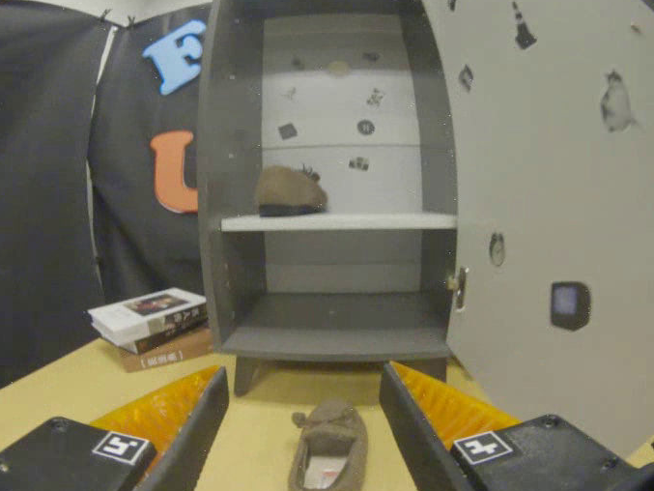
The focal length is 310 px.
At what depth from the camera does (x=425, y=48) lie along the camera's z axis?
469 mm

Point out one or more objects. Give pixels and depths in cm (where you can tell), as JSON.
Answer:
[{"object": "shoe", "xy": [328, 474]}, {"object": "open cabinet", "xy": [339, 338], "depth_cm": 45.3}, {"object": "desk", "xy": [60, 401]}]

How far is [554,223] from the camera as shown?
189mm

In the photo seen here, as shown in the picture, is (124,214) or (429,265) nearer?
(429,265)

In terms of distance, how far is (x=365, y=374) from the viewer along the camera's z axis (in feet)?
1.819

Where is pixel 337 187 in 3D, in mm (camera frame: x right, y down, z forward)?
(25, -145, 677)

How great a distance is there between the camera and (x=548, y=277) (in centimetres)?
19.8

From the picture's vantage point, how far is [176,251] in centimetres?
88.2

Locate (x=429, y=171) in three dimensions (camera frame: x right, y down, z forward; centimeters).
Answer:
(20.9, -16.9, 58.9)

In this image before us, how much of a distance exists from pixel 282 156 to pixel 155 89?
2.064 feet

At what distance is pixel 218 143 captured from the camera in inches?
16.65

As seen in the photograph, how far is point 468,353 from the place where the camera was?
334 millimetres

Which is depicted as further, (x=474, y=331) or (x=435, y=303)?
(x=435, y=303)

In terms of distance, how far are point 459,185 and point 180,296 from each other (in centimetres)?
67.3

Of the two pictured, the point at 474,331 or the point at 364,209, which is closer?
the point at 474,331

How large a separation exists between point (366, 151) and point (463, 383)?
581 millimetres

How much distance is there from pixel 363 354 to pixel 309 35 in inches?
32.05

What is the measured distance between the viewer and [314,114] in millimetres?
653
